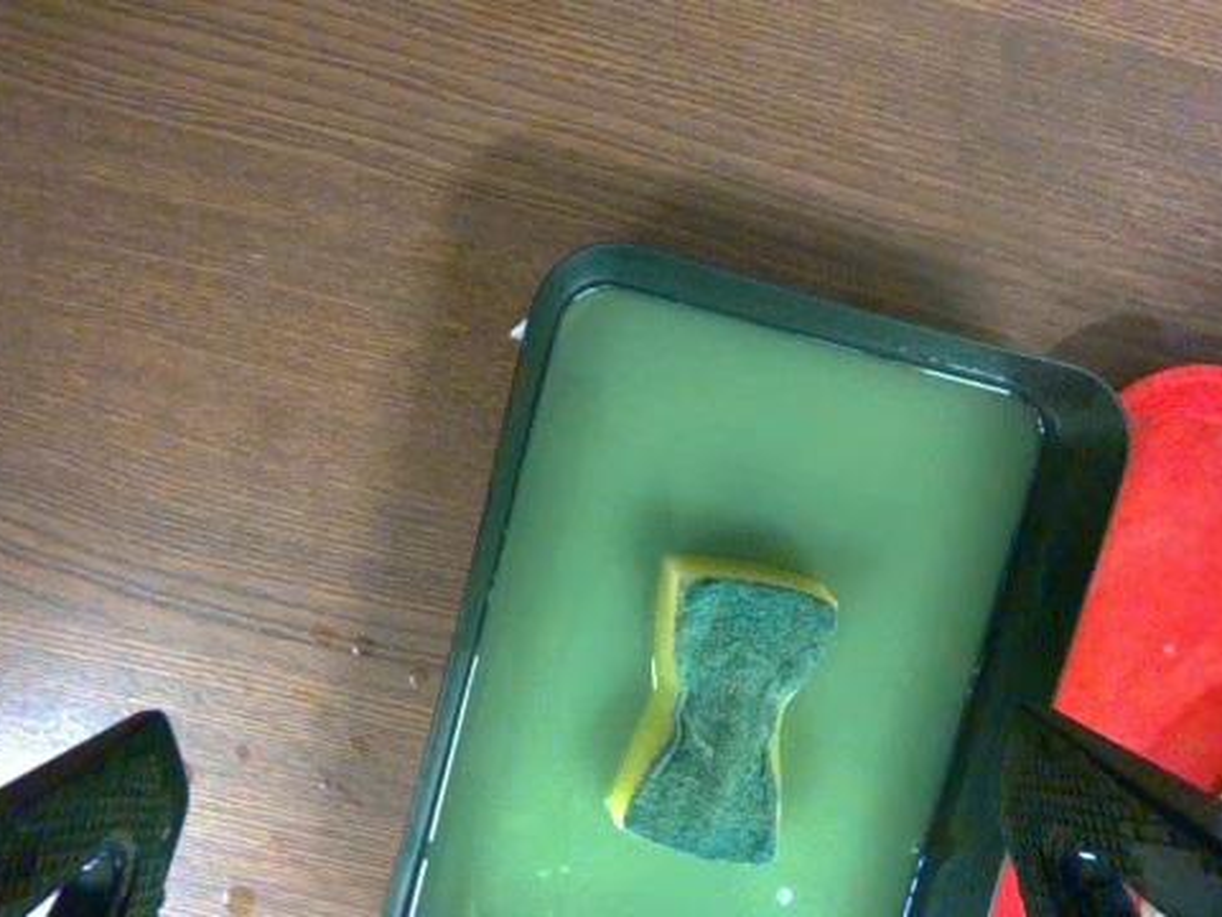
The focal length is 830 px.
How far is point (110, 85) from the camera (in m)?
0.273
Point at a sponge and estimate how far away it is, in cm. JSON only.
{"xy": [742, 615], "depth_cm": 26.4}
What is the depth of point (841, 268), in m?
0.286
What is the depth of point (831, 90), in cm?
28.2
